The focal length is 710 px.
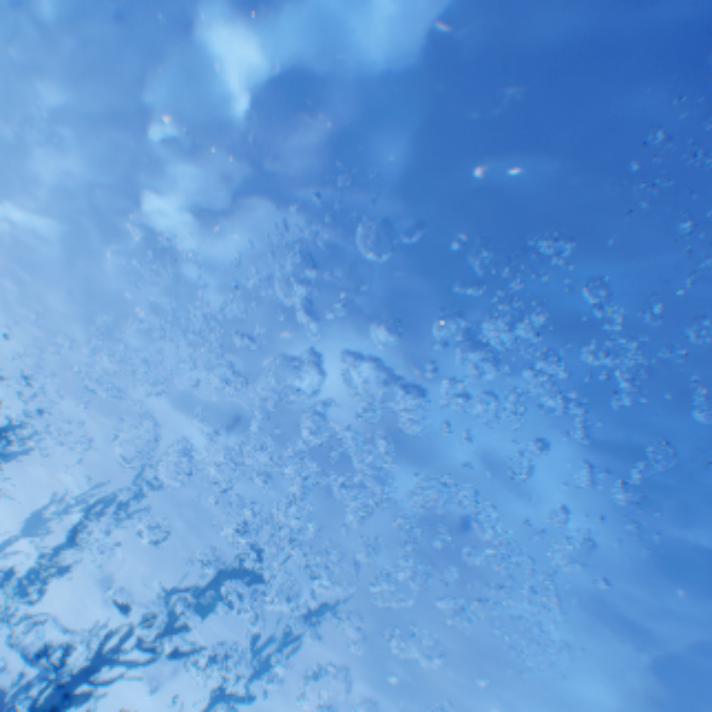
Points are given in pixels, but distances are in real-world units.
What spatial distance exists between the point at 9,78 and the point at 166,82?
6.20 m

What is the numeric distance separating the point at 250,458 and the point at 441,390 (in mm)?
7089

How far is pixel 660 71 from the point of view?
29.5 ft

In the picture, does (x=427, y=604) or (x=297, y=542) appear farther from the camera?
(x=297, y=542)

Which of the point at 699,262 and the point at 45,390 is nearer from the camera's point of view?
the point at 699,262

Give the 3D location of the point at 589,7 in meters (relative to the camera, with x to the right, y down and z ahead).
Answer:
(2.47, -3.76, 9.15)

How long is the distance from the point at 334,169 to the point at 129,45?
5298 millimetres

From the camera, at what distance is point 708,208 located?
9225 millimetres

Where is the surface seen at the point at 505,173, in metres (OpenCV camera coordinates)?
(1.90, -2.36, 10.58)

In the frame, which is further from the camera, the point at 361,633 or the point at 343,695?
the point at 343,695

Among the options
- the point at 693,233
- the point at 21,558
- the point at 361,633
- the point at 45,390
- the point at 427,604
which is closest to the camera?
the point at 693,233

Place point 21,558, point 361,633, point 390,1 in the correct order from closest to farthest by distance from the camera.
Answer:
point 390,1
point 361,633
point 21,558

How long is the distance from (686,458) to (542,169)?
4.47m

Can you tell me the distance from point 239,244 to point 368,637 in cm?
1096

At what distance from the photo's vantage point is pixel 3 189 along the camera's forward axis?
67.0 ft

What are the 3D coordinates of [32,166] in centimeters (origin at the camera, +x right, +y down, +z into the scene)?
(-873, -497, 1876)

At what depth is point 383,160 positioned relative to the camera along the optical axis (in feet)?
38.4

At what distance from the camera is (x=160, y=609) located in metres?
8.64

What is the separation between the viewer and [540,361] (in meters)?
11.5

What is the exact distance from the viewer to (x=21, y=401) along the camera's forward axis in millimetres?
28441

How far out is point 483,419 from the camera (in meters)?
12.7

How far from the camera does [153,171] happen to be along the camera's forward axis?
50.8 ft

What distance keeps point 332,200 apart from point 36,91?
913 cm
